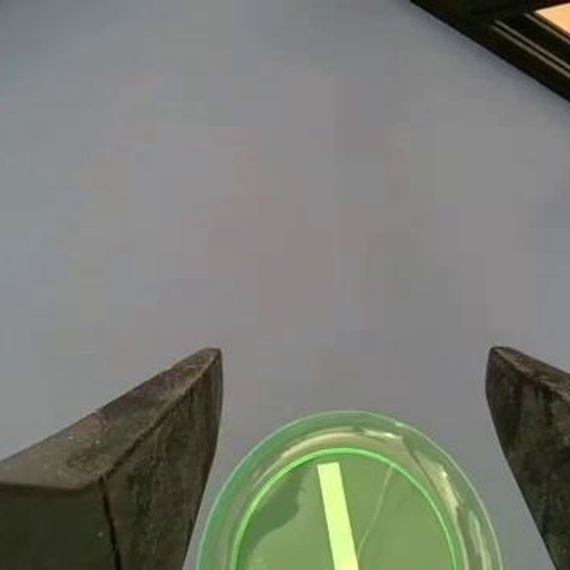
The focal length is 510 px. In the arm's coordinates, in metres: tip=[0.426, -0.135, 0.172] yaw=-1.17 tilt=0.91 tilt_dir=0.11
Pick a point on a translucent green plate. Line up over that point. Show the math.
Translucent green plate: pixel (345, 497)
Where the gripper would land: (213, 486)
Gap right in the image ≈ 0.068 m
Gap up in the image ≈ -0.003 m
Image right, in the arm's axes = (cos(yaw), sin(yaw)) = (cos(-1.17), sin(-1.17)) = (0.390, -0.921)
Image up, in the arm's axes = (-sin(yaw), cos(yaw)) = (0.921, 0.390)
Move = gap right · image right + gap up · image up = 0.068 · (0.390, -0.921) + (-0.003) · (0.921, 0.390) = (0.024, -0.064) m
New position = tip + move = (0.426, -0.135) + (0.024, -0.064) = (0.450, -0.199) m
Distance to move = √(0.024² + (-0.064)²) = 0.068 m
Already lined up (within 0.02 m)? 0.068 ≥ 0.02, so no
